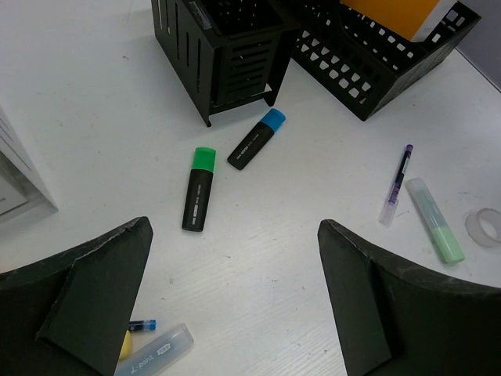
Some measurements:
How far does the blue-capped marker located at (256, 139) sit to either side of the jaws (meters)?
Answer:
0.019 m to the right
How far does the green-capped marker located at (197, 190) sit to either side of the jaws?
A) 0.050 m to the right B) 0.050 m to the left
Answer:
B) 0.050 m to the left
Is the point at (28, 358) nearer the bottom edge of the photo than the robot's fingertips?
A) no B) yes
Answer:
B) yes
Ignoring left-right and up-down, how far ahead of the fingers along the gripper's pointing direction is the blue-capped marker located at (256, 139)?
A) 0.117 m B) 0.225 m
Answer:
B) 0.225 m
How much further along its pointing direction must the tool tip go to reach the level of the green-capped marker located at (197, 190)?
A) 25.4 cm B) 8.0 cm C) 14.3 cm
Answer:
C) 14.3 cm
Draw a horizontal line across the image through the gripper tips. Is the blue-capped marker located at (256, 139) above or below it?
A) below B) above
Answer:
B) above
